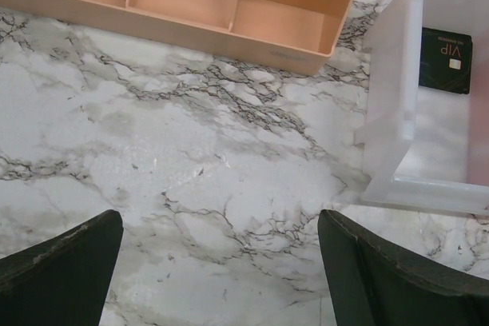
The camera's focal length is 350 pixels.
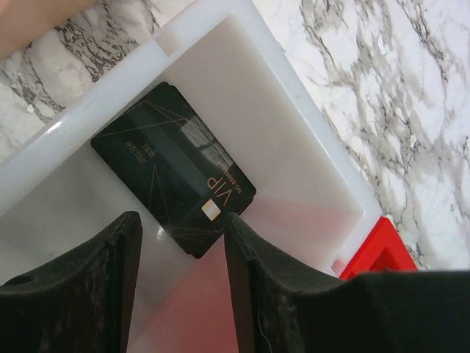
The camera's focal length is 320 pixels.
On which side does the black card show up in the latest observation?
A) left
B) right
A

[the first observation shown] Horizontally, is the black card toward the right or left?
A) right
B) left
A

